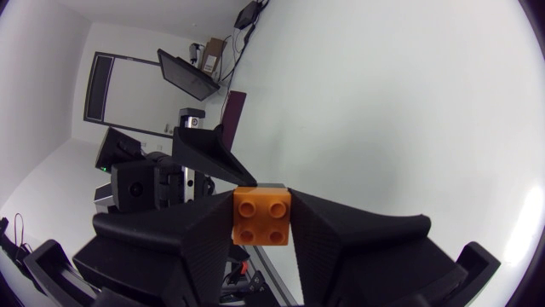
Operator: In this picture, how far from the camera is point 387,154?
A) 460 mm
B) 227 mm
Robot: B
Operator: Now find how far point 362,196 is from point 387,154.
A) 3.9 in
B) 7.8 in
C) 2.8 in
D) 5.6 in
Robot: C
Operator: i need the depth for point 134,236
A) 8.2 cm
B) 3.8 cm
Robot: B
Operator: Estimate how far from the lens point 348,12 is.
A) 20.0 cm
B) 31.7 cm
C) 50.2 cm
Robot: B
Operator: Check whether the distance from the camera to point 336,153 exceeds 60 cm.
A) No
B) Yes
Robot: A
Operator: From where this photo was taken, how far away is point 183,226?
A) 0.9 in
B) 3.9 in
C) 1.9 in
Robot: C
